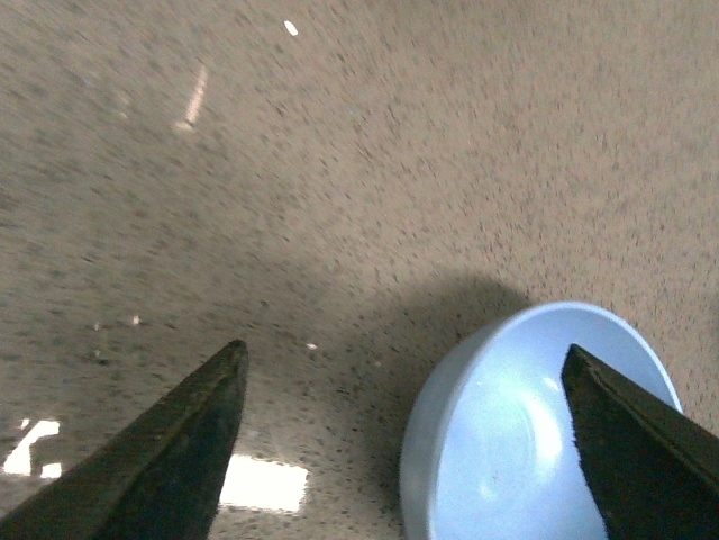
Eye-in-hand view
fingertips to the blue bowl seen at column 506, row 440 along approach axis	72 millimetres.
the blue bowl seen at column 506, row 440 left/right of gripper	Right.
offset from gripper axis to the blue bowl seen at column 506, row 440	Right by 63 millimetres; down by 114 millimetres.
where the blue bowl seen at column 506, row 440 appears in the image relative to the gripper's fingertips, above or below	Below.
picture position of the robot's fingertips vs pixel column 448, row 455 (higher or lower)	Higher.
